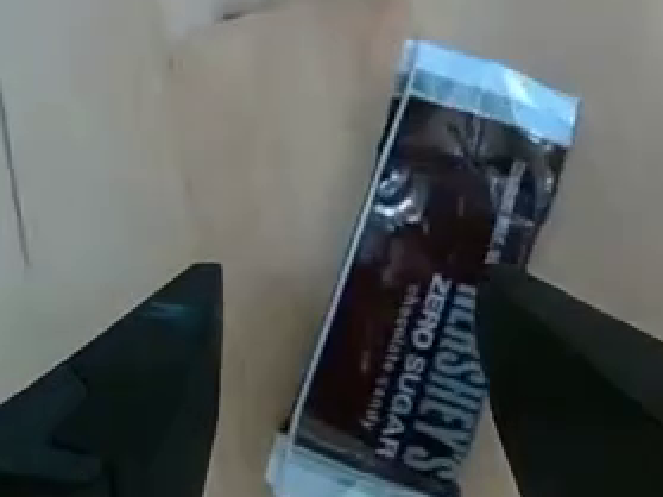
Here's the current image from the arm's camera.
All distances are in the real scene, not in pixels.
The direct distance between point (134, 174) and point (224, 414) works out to 0.045m.
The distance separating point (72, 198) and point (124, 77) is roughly 0.024m.
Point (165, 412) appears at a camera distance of 0.072m.
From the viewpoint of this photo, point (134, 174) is 0.136m away.
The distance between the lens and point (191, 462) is 0.086m.
